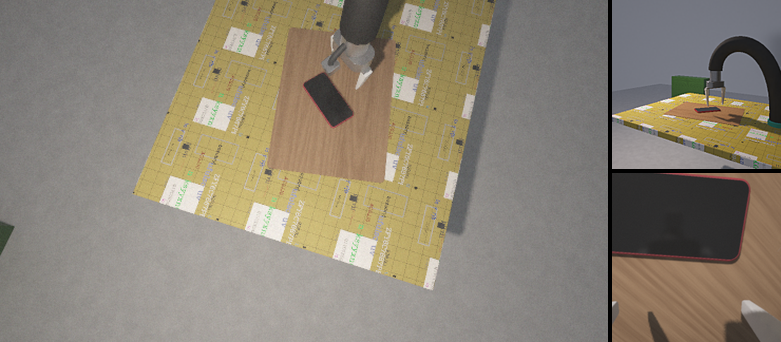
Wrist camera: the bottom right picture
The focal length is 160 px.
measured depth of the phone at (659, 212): 0.132 m.
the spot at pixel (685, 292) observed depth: 0.161 m.
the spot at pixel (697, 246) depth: 0.143 m.
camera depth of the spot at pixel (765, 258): 0.165 m.
